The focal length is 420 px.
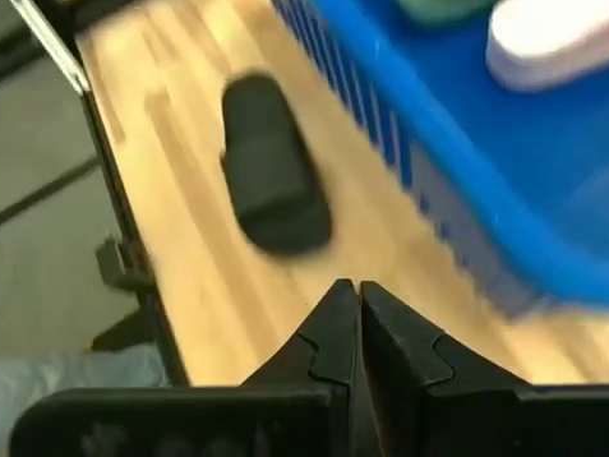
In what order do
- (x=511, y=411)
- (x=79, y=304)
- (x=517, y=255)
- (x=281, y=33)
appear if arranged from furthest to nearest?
(x=79, y=304) > (x=281, y=33) > (x=517, y=255) > (x=511, y=411)

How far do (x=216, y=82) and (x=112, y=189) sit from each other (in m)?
0.19

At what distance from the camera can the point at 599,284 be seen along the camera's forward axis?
168 millimetres

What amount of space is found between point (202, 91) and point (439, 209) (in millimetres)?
360

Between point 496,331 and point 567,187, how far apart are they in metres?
0.15

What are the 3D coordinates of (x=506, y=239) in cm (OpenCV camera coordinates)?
(9.3, 0.5, 18.5)

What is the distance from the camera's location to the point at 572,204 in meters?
0.36

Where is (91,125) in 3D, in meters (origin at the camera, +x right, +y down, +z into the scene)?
(-0.286, -0.139, 0.573)

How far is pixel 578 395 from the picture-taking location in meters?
0.03

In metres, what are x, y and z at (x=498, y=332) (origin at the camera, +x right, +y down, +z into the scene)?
(0.168, 0.090, 0.351)

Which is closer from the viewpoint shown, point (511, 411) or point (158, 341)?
point (511, 411)

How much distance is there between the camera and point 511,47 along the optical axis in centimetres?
36.6

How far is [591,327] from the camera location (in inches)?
13.08

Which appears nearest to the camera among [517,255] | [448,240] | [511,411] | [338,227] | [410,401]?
[511,411]

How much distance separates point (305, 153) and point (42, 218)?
1.61m

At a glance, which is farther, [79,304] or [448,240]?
[79,304]

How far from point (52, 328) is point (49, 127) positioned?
2.960ft

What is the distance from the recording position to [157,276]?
45.9 cm

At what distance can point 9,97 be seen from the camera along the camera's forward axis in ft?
6.56

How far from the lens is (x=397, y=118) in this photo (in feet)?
0.77

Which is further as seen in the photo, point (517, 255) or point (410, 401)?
point (517, 255)

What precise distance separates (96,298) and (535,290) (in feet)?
5.05

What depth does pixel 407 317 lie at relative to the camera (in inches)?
3.20
